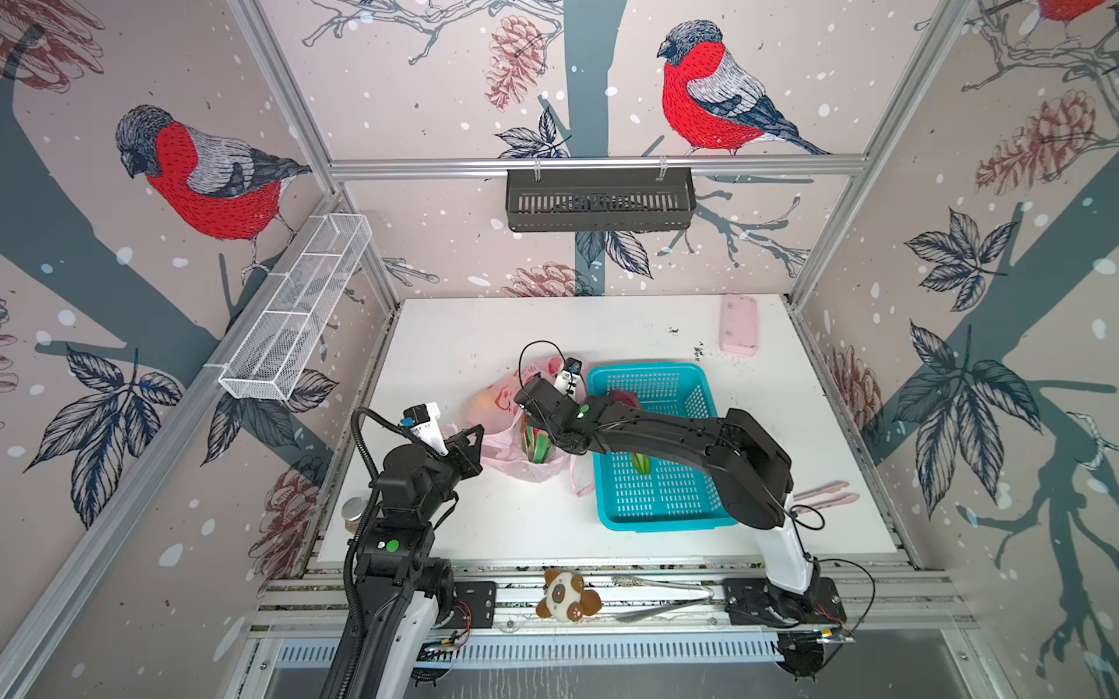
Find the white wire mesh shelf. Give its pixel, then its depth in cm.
(277, 344), 73.9 cm
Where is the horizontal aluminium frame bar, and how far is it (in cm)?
(337, 167), 96.3 cm
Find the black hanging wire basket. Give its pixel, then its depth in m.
(572, 199), 1.100 m
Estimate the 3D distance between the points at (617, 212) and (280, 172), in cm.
73.9
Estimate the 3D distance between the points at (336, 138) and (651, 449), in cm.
92.9
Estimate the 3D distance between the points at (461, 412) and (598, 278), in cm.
55.7
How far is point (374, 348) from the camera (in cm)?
121.0
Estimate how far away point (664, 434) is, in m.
0.561
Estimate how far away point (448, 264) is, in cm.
119.3
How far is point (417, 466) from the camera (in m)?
0.574
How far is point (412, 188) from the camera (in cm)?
103.6
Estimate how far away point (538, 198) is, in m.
0.975
